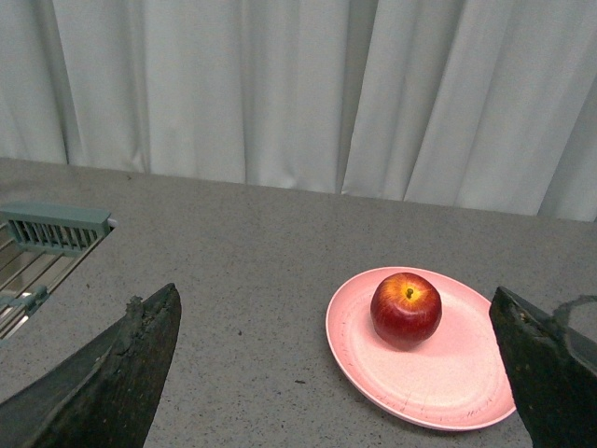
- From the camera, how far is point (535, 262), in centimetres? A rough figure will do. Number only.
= 61
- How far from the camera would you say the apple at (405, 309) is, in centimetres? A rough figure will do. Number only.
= 40
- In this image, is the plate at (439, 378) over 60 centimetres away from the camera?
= no
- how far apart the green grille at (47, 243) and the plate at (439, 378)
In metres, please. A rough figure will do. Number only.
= 0.66
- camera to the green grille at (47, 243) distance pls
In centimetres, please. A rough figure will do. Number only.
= 65
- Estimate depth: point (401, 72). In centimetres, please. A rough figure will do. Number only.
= 62
